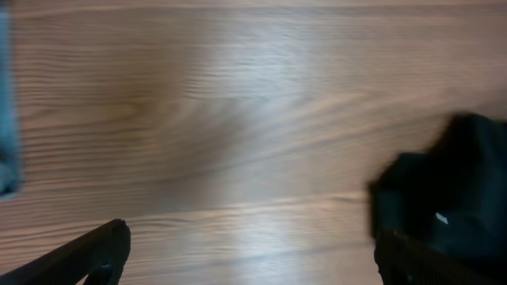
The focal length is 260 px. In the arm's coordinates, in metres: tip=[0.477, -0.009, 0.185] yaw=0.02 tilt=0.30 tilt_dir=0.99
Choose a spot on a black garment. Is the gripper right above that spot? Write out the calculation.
Black garment: at (440, 188)
Spot straight below the gripper: (222, 138)
Error right in the picture: about 0.256 m
Error up in the picture: about -0.062 m
Picture right, in the arm's axes = (cos(yaw), sin(yaw)) = (cos(0.02), sin(0.02)) = (1.000, 0.020)
Picture up, in the arm's axes = (-sin(yaw), cos(yaw)) = (-0.020, 1.000)
Move = error right * picture right + error up * picture up = 0.256 * (1.000, 0.020) + (-0.062) * (-0.020, 1.000) = (0.257, -0.057) m
Goal = tip + move = (0.477, -0.009) + (0.257, -0.057) = (0.734, -0.066) m
Length of the move = sqrt(0.257^2 + (-0.057)^2) = 0.263 m
Lined up (within 0.02 m)? 0.263 >= 0.02, so no
